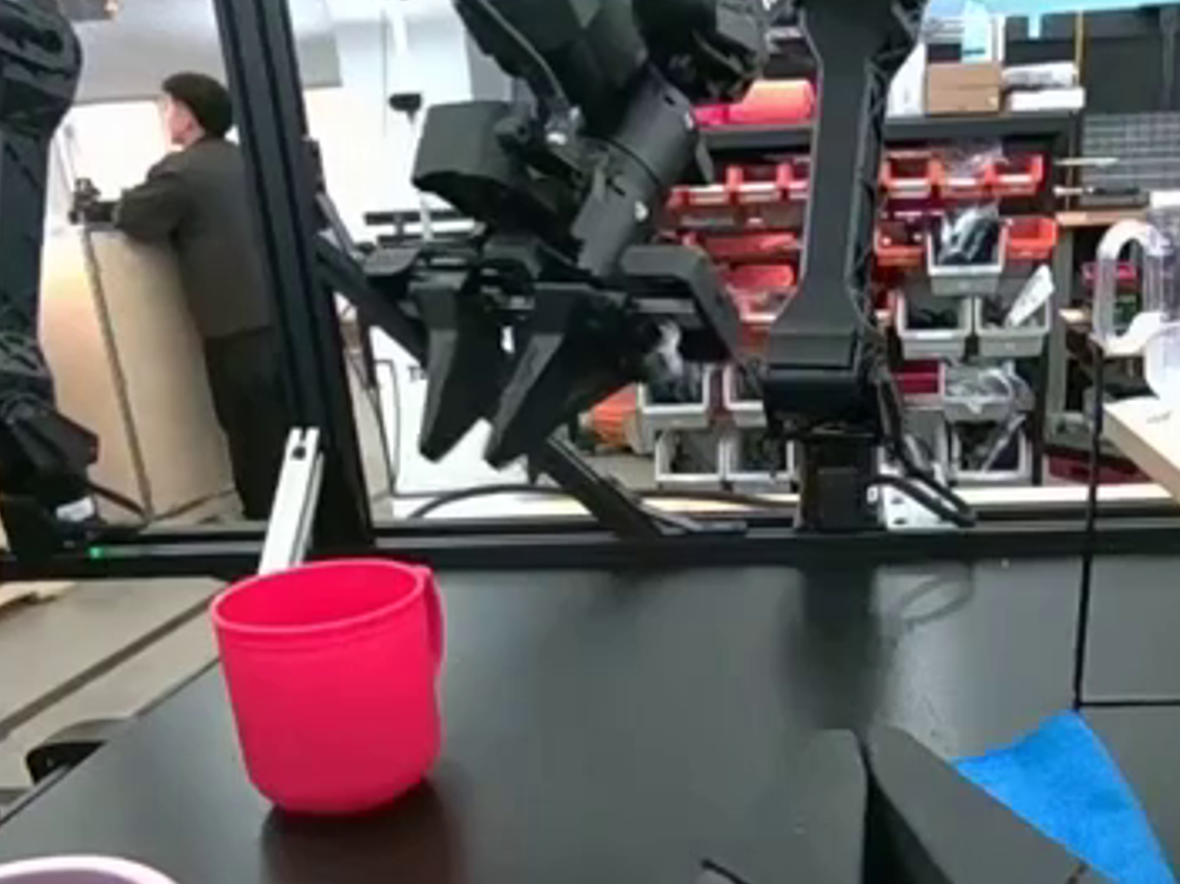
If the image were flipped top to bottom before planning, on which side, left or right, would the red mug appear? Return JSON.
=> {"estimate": "left"}
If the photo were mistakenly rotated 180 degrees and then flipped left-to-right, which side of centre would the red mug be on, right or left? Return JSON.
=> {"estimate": "left"}
